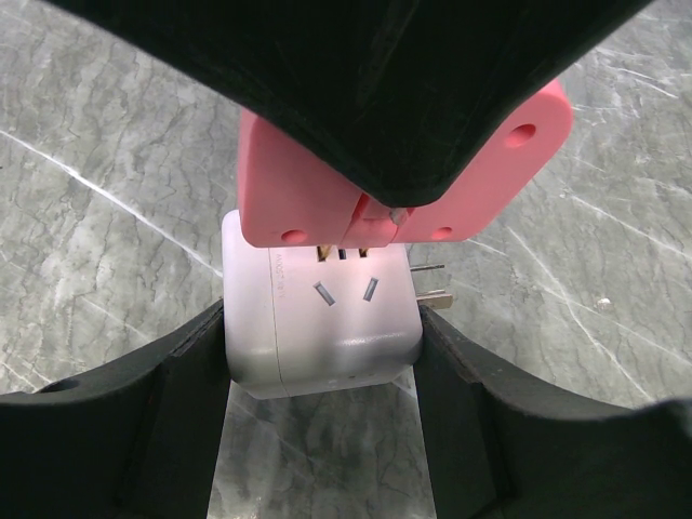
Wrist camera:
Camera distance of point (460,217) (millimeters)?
101 millimeters
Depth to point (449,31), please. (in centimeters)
4.9 centimeters
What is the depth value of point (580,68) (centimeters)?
24.7 centimeters
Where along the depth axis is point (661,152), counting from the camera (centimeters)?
22.4 centimeters
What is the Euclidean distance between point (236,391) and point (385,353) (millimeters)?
76 millimeters
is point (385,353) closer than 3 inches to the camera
no
